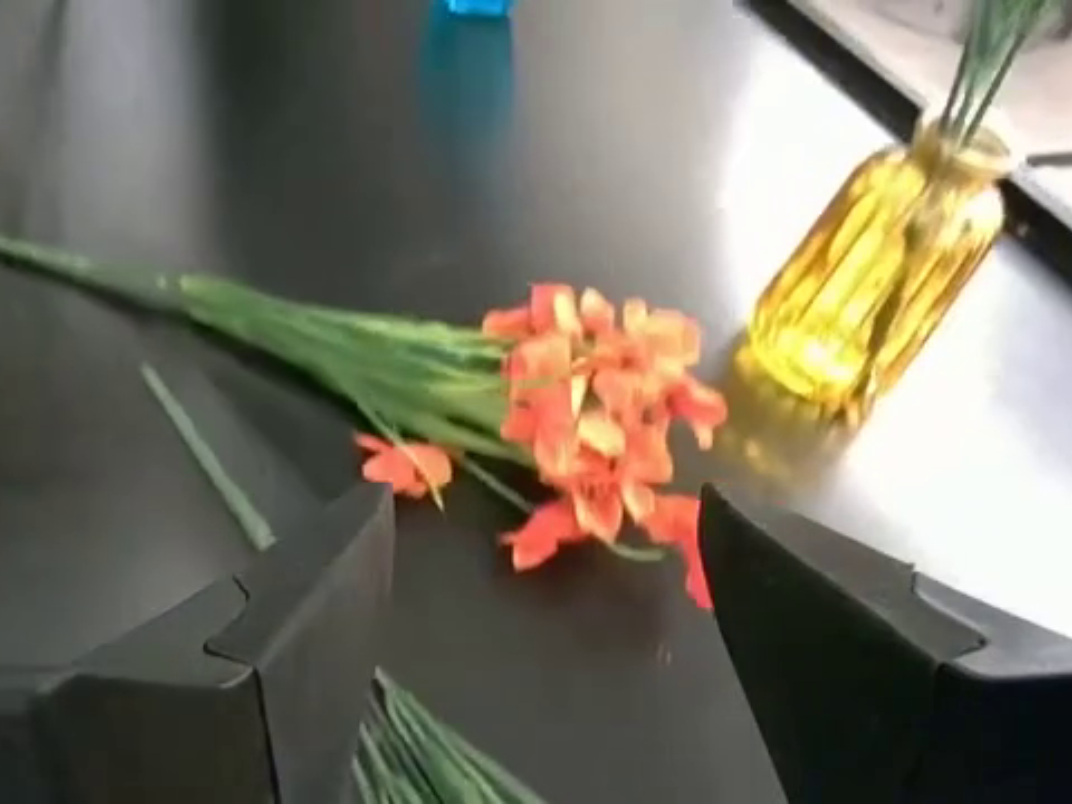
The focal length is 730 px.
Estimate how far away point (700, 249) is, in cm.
35.9
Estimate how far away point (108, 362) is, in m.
0.26
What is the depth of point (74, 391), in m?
0.25
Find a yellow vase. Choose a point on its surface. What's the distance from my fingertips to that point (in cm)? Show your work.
Where the fingertips would meet: pixel (565, 519), depth ≈ 10.9 cm
Yellow vase: pixel (860, 293), depth ≈ 25.8 cm
Forward = object depth - fingertip depth = 25.8 - 10.9 = 14.9 cm
Right of the fingertips ≈ 12.1 cm
Down from the fingertips ≈ -5.5 cm
Total distance = √(forward² + right² + down²) = √(14.9² + 12.1² + (-5.5)²) = 20.0 cm
